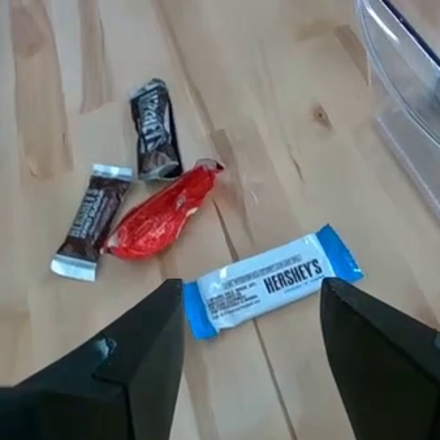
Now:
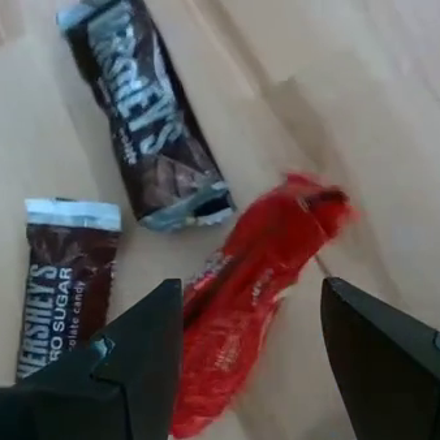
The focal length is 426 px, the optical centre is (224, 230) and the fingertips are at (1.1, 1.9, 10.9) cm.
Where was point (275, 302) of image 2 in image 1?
[188, 215]
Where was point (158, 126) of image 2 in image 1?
[156, 138]
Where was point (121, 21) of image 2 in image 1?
[153, 97]
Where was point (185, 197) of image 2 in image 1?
[159, 167]
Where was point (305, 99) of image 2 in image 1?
[227, 138]
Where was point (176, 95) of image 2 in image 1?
[170, 129]
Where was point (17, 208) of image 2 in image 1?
[88, 171]
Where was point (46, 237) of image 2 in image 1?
[98, 181]
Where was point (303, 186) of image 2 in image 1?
[208, 162]
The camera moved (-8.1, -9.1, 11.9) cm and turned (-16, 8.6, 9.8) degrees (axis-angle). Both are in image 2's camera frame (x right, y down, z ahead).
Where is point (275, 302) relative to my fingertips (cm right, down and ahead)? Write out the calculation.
Same point in image 1: (188, 215)
Lens distortion: small
Without the rotation = (188, 215) rotated by (16, -8.6, -9.8) degrees = (106, 103)
Disparity in y = 103 - 302 = -199 px
Pixels from centre = 103 - 230 = -127 px
Depth = (focal length × move down - pixels from centre × move ahead) / disparity = (426 × (-9.1) - (-127) × 11.9) / (-199) = (-3876.6 - (-1511.3)) / (-199) = -2365.3 / (-199) = 11.9 cm
Right of the camera = (x - centre x) × depth / focal length = (275 - 224) × 11.9 / 426 = 1.4 cm
Down from the camera = (y - centre y) × depth / focal length = (302 - 230) × 11.9 / 426 = 2.0 cm
Offset = (right, down, depth) - fingertips = (1.4, 2.0, 11.9) - (1.1, 1.9, 10.9) = (0.3, 0.1, 1.0) cm
If I closed now, would that point be between the fingertips? maybe
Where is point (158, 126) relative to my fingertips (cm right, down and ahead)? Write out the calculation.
Same point in image 1: (156, 138)
Lens distortion: small
Without the rotation = (156, 138) rotated by (16, -8.6, -9.8) degrees = (49, 17)
Disparity in x = 49 - 158 = -109 px
Pixels from centre = 49 - 224 = -175 px
Depth = (focal length × move right - pixels from centre × move ahead) / disparity = (426 × (-8.1) - (-175) × 11.9) / (-109) = (-3450.6 - (-2082.5)) / (-109) = -1368.1 / (-109) = 12.6 cm
Right of the camera = (x - centre x) × depth / focal length = (158 - 224) × 12.6 / 426 = -2.0 cm
Down from the camera = (y - centre y) × depth / focal length = (126 - 230) × 12.6 / 426 = -3.1 cm
Offset = (right, down, depth) - fingertips = (-2.0, -3.1, 12.6) - (1.1, 1.9, 10.9) = (-3.1, -5.0, 1.7) cm
If I closed now, would that point be between the fingertips? no
